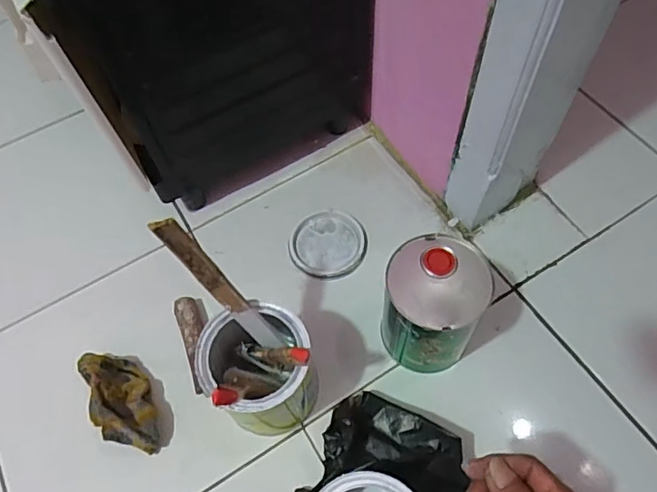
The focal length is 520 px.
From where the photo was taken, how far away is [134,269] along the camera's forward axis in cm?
68.7

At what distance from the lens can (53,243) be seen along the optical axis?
0.738 meters

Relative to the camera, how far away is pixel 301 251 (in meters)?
0.656

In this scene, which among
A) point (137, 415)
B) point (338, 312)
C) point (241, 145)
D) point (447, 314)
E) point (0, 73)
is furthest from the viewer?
point (0, 73)

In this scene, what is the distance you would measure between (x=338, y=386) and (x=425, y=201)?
0.898ft

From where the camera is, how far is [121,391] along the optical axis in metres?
0.546

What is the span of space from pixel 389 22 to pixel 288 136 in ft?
0.676

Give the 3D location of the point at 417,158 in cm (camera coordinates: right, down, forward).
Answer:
(11.9, -11.7, 68.9)

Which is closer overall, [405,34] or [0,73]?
[405,34]

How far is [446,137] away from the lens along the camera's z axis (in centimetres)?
60.3

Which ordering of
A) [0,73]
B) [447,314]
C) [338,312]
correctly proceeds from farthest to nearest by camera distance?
[0,73] > [338,312] > [447,314]

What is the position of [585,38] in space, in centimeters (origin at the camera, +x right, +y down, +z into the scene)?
(22.9, -18.5, 46.0)

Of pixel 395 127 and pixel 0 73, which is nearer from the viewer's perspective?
pixel 395 127

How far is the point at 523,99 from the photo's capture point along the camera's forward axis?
0.479 m

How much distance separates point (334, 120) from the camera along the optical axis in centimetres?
72.8

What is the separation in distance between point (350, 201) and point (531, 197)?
239 millimetres

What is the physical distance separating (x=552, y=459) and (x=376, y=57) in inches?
19.87

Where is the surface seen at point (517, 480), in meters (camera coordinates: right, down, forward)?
(0.135, 0.168, 0.368)

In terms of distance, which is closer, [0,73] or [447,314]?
[447,314]

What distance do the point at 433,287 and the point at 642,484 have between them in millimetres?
293

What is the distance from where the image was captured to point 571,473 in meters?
0.516

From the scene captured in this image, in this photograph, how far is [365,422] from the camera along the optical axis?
53.5 cm

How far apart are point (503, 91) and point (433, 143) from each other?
6.20 inches
